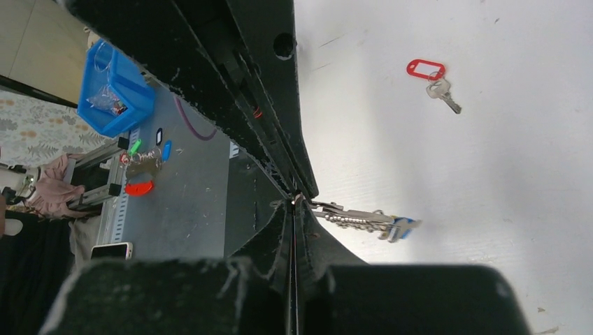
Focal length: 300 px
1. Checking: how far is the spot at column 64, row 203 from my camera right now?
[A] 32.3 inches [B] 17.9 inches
[A]
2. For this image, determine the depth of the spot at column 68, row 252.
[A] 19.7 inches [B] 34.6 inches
[B]
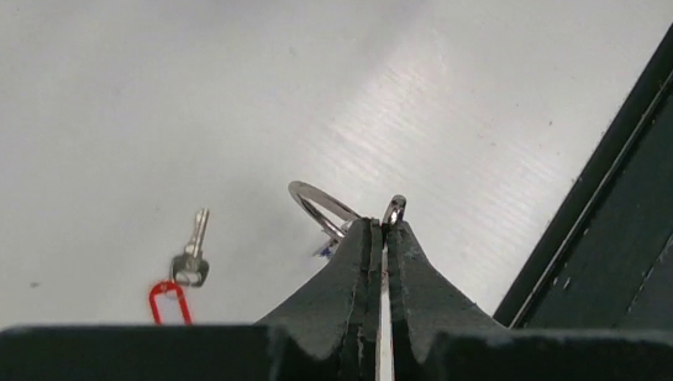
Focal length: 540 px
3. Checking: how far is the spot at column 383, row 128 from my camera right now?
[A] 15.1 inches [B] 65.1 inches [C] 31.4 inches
[A]
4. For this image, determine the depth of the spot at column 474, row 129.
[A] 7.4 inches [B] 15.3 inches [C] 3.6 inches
[B]
